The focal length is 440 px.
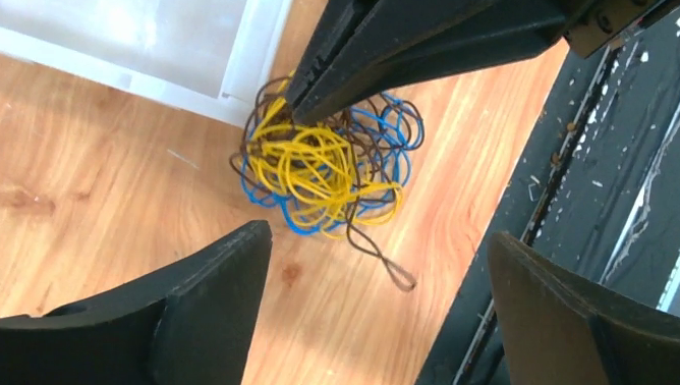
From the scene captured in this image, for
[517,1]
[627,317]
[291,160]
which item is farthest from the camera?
[291,160]

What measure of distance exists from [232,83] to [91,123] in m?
0.107

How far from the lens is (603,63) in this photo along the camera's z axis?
12.48 inches

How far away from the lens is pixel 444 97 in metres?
0.306

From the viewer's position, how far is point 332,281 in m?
0.310

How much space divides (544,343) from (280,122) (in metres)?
0.192

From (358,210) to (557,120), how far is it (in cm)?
17.0

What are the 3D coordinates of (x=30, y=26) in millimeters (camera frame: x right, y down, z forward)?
(-190, -102, 283)

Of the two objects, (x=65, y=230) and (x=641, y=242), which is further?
(x=641, y=242)

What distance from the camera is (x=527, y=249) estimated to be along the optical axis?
116 mm

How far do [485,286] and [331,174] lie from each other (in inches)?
6.28

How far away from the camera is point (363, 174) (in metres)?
0.300

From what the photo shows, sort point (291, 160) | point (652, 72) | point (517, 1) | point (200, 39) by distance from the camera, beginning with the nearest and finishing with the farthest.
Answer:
point (517, 1)
point (291, 160)
point (200, 39)
point (652, 72)

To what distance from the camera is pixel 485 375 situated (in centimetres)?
32.4

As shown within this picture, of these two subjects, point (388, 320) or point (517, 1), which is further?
point (388, 320)

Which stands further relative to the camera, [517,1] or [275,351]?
[275,351]

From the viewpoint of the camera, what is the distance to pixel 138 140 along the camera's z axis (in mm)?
294

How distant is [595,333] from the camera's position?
2.85 inches

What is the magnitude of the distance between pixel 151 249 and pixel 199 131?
83mm

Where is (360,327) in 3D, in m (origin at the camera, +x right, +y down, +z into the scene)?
(0.015, 0.095, 0.314)

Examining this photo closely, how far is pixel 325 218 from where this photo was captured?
0.971ft

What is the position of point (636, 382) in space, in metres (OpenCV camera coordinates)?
(0.043, 0.028, 0.060)

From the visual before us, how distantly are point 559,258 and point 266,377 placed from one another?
0.755 ft
